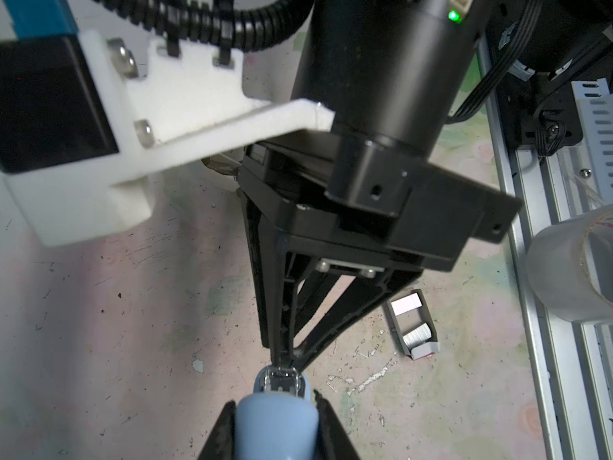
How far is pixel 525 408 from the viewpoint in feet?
0.831

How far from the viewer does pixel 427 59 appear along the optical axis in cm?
8.0

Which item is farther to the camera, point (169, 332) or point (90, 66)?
point (169, 332)

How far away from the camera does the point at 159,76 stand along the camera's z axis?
7.7 centimetres

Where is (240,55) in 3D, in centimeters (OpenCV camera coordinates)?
(-2.1, -4.9, 8.5)

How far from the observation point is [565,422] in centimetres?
25.4

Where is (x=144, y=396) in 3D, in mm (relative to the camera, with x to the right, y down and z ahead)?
(-148, 142, 221)

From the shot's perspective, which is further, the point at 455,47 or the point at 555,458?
the point at 555,458

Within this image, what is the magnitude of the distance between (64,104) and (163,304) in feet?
0.719

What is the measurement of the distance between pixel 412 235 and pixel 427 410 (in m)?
0.234

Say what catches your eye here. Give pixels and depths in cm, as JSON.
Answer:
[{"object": "staples", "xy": [417, 334], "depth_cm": 25.3}, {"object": "light blue stapler", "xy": [275, 438], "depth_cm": 6.8}]

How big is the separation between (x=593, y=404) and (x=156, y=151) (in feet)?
1.266

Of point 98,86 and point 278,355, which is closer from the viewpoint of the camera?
point 98,86

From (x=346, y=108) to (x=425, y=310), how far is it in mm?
226

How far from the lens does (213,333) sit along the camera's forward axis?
24.1 centimetres

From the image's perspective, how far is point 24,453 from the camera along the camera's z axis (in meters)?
0.198

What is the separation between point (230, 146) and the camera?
74 mm

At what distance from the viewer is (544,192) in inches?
12.23
